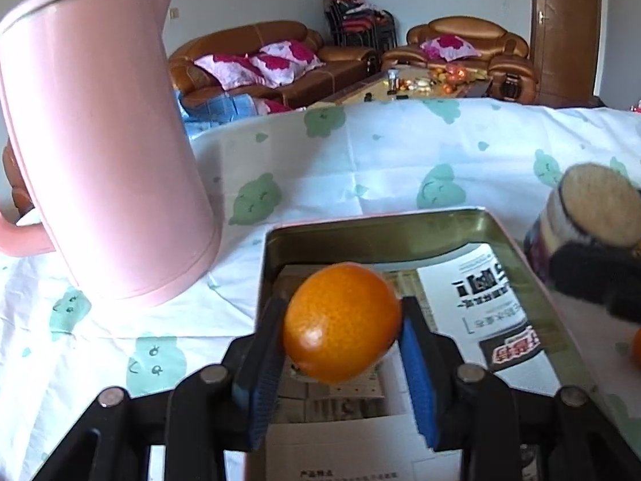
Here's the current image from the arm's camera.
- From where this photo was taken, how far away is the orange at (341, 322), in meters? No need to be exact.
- Roughly 0.10 meters.
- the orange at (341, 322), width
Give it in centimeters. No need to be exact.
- Approximately 4 centimeters.
